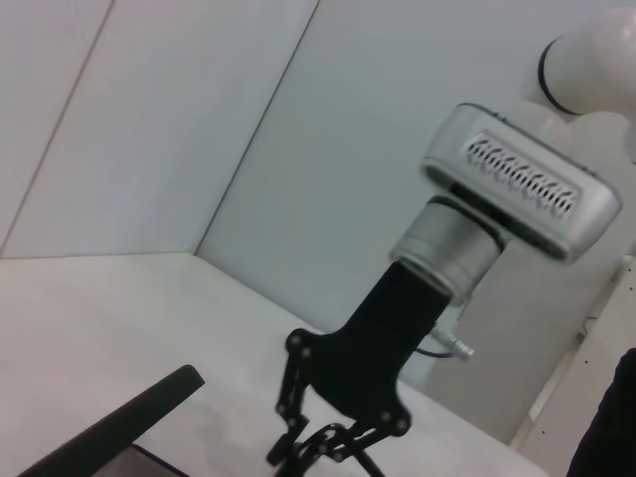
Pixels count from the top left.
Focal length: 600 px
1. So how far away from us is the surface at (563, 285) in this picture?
183.9 centimetres
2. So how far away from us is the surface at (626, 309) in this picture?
178.4 centimetres
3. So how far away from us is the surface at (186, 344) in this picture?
59.8 centimetres
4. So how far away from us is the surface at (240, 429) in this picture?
49.6 centimetres
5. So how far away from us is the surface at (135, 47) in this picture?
57.9 centimetres
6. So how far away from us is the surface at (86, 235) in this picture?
66.4 centimetres
